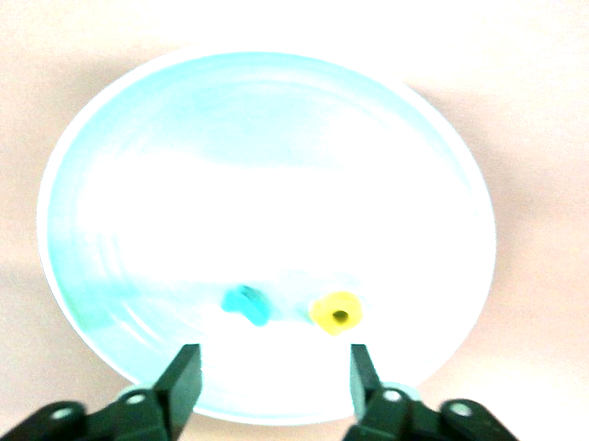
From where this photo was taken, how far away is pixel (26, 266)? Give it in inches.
As far as I can tell, pixel (26, 266) is 7.5 in from the camera.

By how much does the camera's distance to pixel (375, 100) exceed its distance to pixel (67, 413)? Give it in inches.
Along the optical axis, pixel (375, 100) is offset behind pixel (67, 413) by 1.3 in.

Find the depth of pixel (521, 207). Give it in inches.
Pixel (521, 207) sits 6.7 in from the camera.

